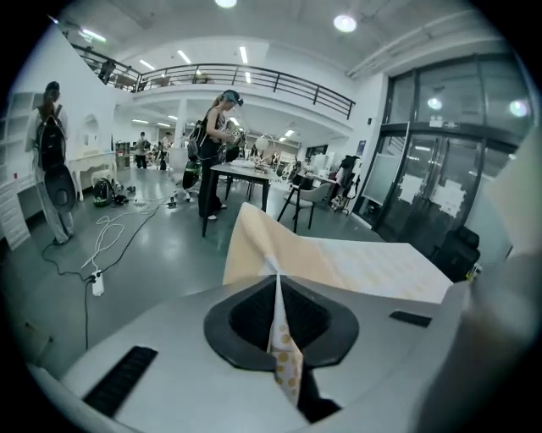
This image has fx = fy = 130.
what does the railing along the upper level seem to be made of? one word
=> metal
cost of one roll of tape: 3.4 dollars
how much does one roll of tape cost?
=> 3.4 dollars
What depth would a depth sensor at the camera report for the surface at [335, 212]? Give it in cm.
=> Close to 320 cm.
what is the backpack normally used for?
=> carrying things on your back
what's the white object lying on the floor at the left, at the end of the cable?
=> a power strip
